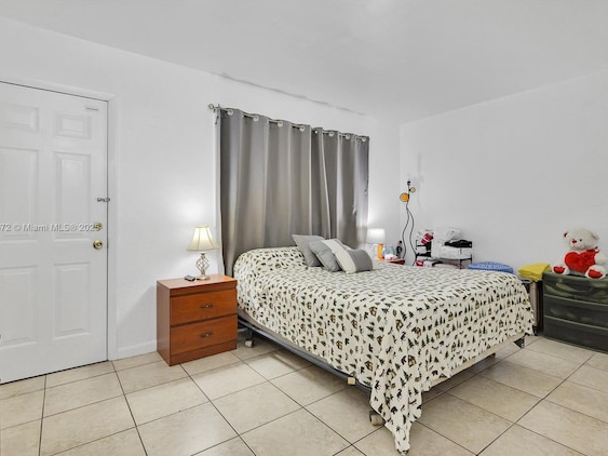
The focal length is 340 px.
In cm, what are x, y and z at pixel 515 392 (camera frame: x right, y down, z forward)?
(146, 113, 236)

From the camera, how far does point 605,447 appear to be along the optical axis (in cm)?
179

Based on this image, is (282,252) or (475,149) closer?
(282,252)

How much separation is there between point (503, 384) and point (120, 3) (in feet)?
12.3

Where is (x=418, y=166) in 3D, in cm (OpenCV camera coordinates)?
(164, -87, 492)

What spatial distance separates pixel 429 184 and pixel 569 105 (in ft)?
5.70

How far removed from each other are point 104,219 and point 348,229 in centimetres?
278

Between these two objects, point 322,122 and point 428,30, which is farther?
point 322,122

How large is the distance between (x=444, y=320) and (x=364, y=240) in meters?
2.69

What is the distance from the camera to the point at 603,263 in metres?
3.20

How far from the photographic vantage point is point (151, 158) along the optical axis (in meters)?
3.08

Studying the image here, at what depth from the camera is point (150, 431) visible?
195cm

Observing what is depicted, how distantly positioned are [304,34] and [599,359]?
366cm

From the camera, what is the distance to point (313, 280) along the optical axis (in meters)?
2.72

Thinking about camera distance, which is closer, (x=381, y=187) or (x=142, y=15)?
(x=142, y=15)

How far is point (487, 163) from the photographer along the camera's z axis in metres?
4.16

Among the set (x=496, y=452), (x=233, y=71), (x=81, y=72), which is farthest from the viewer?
(x=233, y=71)

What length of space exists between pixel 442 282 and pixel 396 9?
1.93 meters

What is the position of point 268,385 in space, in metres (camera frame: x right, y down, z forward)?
(-0.25, 1.13, 2.48)

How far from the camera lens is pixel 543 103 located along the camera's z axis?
12.1 ft

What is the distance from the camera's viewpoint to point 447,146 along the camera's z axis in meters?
4.58

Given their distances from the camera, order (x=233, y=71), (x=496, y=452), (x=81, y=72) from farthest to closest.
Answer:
1. (x=233, y=71)
2. (x=81, y=72)
3. (x=496, y=452)

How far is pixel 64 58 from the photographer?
269cm
